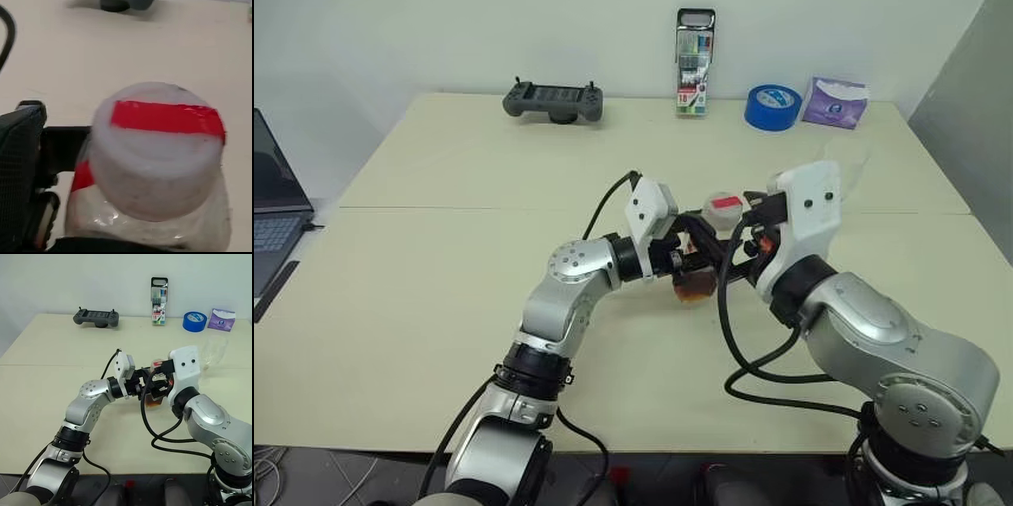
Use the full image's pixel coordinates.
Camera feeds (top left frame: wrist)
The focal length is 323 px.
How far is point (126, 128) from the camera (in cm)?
9.2
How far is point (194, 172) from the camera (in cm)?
8.3
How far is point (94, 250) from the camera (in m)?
0.094
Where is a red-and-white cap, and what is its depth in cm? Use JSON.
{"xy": [157, 144], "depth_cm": 8.8}
